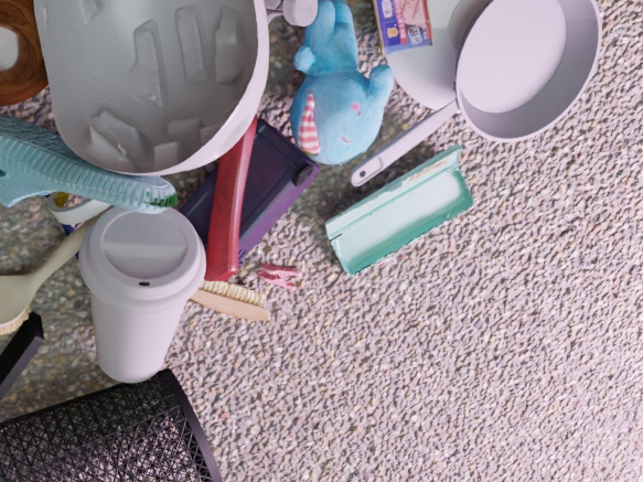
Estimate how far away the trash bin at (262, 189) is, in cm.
113.4
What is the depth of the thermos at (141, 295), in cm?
111.4
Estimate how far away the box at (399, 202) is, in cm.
123.0
